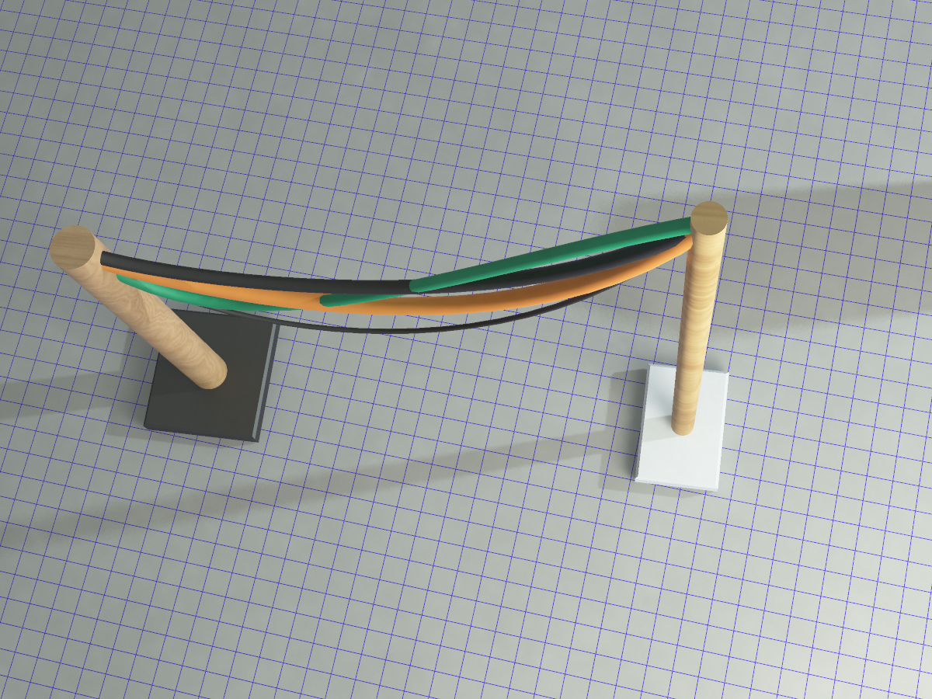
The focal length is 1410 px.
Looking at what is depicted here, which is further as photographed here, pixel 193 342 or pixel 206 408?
pixel 206 408

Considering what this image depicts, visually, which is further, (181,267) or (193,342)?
(193,342)

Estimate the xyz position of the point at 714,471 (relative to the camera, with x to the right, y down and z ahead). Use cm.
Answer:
(17.9, 8.8, 101.5)

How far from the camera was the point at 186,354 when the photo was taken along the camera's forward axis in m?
0.997

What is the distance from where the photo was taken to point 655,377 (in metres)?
1.040

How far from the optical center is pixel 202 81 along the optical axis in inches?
46.08

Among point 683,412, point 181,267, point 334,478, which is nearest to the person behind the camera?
point 181,267

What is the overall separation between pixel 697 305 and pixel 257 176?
0.513 meters

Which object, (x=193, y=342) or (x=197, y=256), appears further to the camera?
(x=197, y=256)

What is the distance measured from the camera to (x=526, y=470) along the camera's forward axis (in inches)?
41.22

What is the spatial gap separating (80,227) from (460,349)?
34.6 cm

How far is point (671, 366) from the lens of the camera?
1.043m

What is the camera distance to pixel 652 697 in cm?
99.1

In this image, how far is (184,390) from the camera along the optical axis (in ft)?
3.544

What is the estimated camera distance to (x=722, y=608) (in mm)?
1003

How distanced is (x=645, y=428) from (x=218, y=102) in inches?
17.54

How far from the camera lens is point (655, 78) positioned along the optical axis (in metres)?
1.123

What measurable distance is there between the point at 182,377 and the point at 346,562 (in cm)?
19.1

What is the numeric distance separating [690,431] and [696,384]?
0.137m

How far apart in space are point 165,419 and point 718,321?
1.396 feet

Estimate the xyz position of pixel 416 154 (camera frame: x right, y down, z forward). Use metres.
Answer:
(-0.040, -0.156, 1.129)

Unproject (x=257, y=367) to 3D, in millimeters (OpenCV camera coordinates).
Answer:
(-159, 14, 1078)

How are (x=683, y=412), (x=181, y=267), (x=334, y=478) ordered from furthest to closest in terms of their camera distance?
(x=334, y=478) → (x=683, y=412) → (x=181, y=267)
